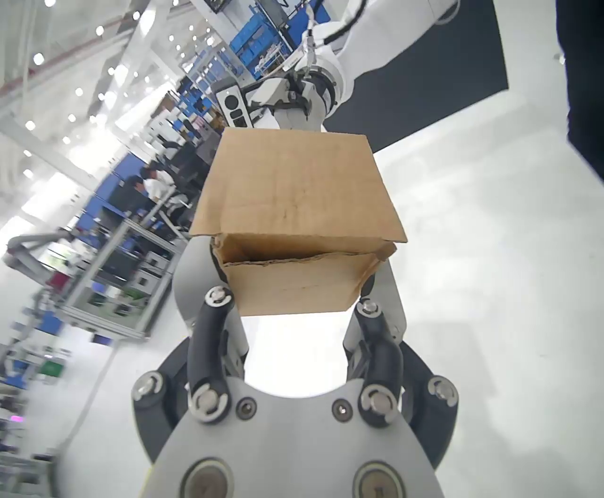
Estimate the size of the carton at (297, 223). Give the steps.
Physical size ≈ 8.5 cm
Edges: (193, 221), (402, 226)
Apparent size = √((402 − 193)² + (226 − 221)²) = 209 px
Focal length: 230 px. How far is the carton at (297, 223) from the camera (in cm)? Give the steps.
Depth = focal length × physical size ÷ apparent size = 230 × 8.5 ÷ 209 = 9.4 cm
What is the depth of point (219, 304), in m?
0.08
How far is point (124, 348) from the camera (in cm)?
284.6
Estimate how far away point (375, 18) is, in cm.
26.9
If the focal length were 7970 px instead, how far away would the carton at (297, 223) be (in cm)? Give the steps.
Depth = focal length × physical size ÷ apparent size = 7970 × 8.5 ÷ 209 = 324.1 cm
